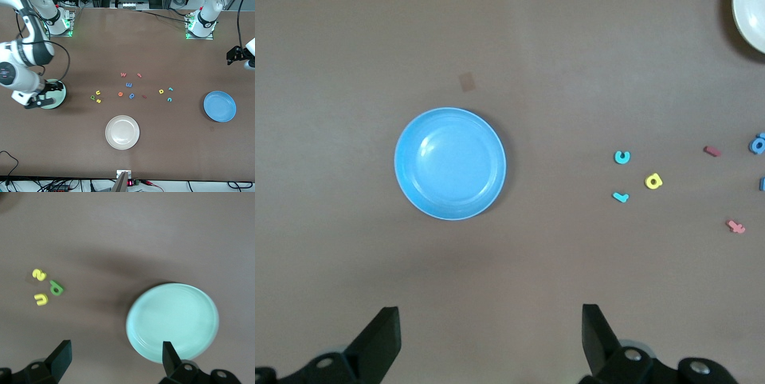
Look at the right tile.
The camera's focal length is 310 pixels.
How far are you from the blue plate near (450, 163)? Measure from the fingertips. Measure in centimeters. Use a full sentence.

The blue plate near (450, 163) lies roughly 42.6 centimeters from the fingertips.

